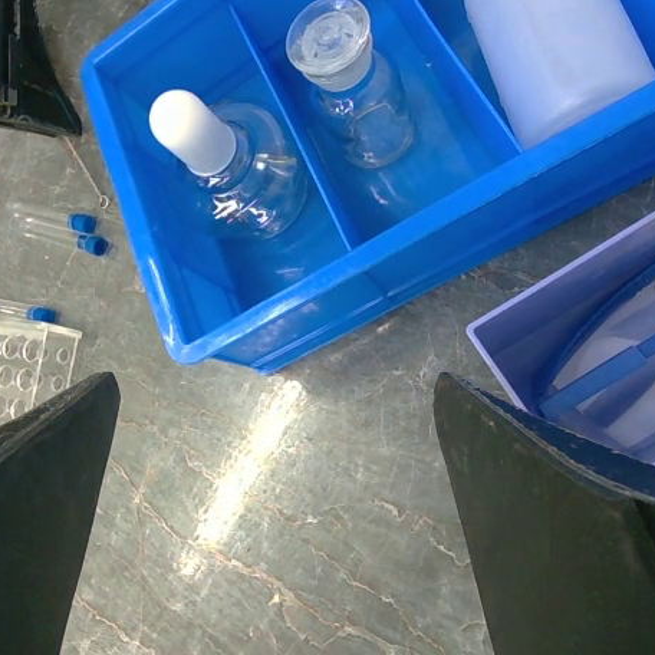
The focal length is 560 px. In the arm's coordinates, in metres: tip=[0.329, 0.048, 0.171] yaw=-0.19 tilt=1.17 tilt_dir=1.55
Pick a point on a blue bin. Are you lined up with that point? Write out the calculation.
Blue bin: pixel (310, 295)
Going straight down, the gripper lands at: (391, 427)
Gap right in the picture ≈ -0.013 m
Gap up in the picture ≈ 0.048 m
Picture right, in the arm's axes = (cos(yaw), sin(yaw)) = (cos(-0.19), sin(-0.19)) = (0.982, -0.189)
Picture up, in the arm's axes = (-sin(yaw), cos(yaw)) = (0.189, 0.982)
Move = gap right * picture right + gap up * picture up = -0.013 * (0.982, -0.189) + 0.048 * (0.189, 0.982) = (-0.004, 0.050) m
Target = tip + move = (0.329, 0.048) + (-0.004, 0.050) = (0.325, 0.098) m
Length of the move = sqrt((-0.004)^2 + 0.050^2) = 0.050 m
Lined up (within 0.02 m)? 0.050 >= 0.02, so no
